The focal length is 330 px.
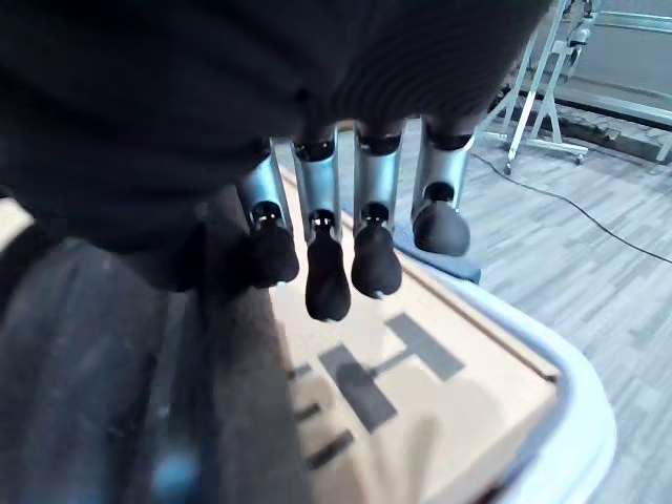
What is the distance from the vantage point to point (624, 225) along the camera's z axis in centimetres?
154.5

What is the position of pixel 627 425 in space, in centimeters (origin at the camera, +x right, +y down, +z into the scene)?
(72.7, 37.1, 78.1)

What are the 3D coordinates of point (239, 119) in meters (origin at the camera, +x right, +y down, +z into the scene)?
(-0.014, -0.027, 0.060)

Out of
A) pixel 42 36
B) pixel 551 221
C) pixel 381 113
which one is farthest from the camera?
pixel 551 221

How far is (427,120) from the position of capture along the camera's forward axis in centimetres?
9.3

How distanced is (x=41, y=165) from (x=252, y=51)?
0.158 ft

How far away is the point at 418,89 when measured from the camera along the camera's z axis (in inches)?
2.93

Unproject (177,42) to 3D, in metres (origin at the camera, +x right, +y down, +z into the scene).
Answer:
(-0.022, -0.036, 0.053)

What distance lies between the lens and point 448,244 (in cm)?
11.6

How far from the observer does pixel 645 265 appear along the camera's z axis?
51.47 inches

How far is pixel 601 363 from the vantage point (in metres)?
0.936

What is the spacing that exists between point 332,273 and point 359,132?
4.5 cm

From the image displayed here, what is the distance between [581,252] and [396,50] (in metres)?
1.674

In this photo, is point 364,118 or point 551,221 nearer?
point 364,118

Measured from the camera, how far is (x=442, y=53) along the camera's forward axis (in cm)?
7.1

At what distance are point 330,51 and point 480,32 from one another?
0.100ft

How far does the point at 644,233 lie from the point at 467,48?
6.617 feet

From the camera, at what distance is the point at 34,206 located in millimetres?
78

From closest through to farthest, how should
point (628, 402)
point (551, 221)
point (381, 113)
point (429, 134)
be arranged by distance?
point (381, 113) → point (429, 134) → point (628, 402) → point (551, 221)

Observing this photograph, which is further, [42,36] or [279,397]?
[279,397]

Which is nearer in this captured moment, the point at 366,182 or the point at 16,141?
the point at 16,141

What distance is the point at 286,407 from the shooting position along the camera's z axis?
0.384ft

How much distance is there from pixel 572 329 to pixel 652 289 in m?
0.456
